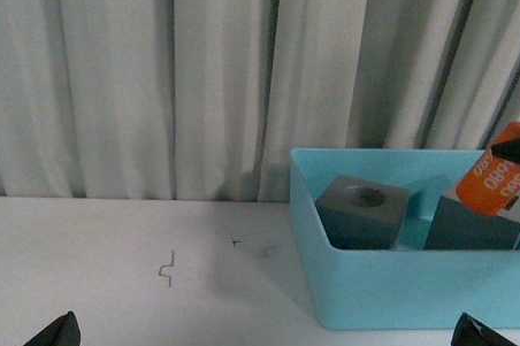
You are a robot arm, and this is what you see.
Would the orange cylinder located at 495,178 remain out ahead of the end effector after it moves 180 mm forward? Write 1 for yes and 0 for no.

1

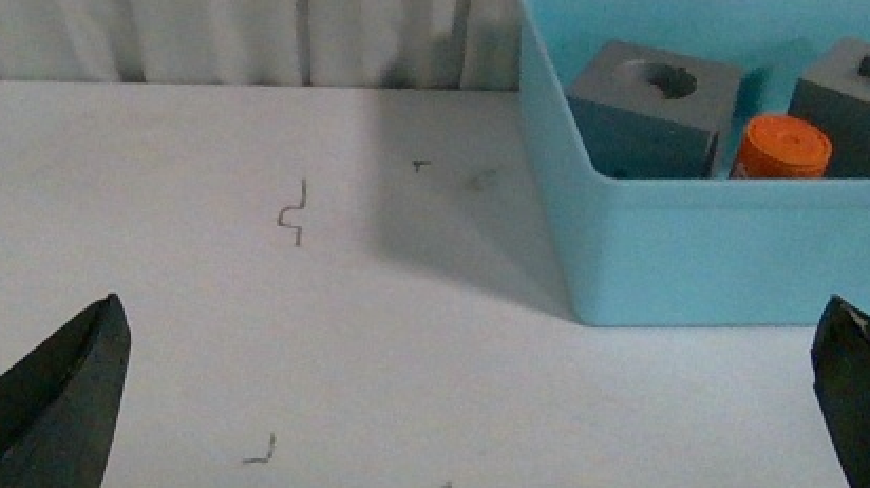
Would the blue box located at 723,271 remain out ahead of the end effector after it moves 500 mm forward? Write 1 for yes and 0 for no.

0

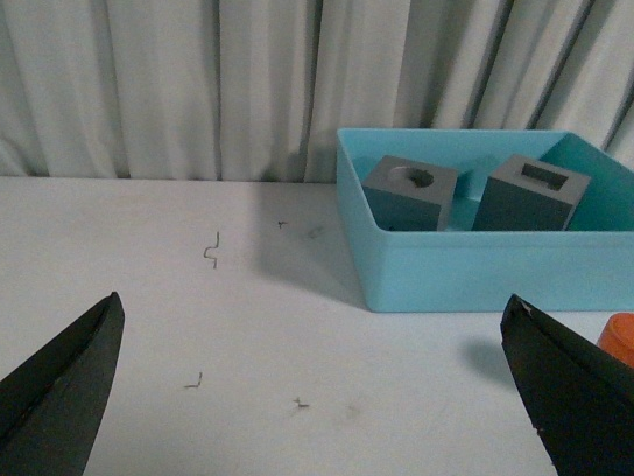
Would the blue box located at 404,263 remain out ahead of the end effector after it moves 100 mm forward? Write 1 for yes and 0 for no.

1

